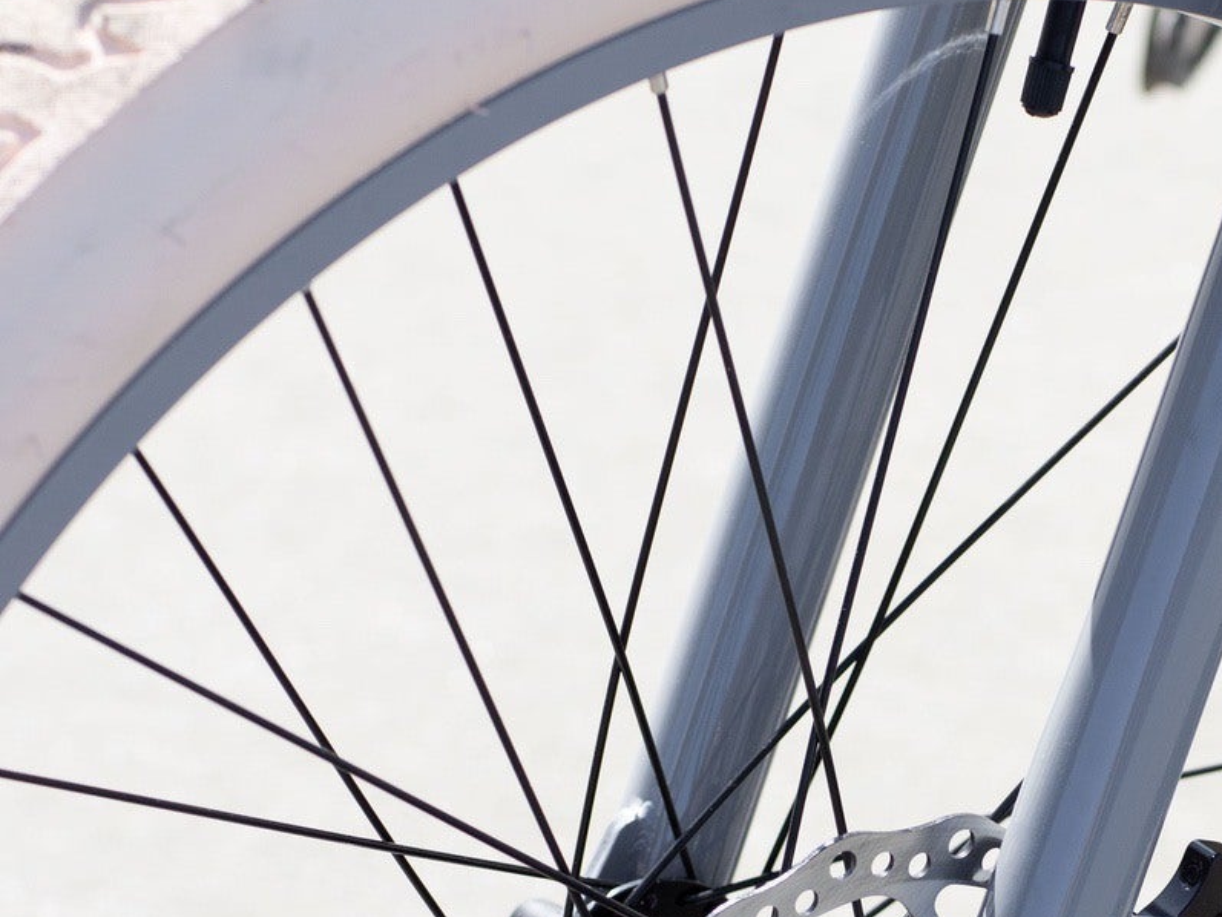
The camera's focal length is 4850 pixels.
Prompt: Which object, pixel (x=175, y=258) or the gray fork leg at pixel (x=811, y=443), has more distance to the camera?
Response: the gray fork leg at pixel (x=811, y=443)

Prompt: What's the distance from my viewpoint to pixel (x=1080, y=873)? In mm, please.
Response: 1089 millimeters

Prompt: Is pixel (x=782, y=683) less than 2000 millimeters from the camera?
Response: yes

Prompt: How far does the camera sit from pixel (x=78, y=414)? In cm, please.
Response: 96.1 centimeters

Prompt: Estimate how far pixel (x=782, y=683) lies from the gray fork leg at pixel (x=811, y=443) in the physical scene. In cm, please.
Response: 6.4 centimeters

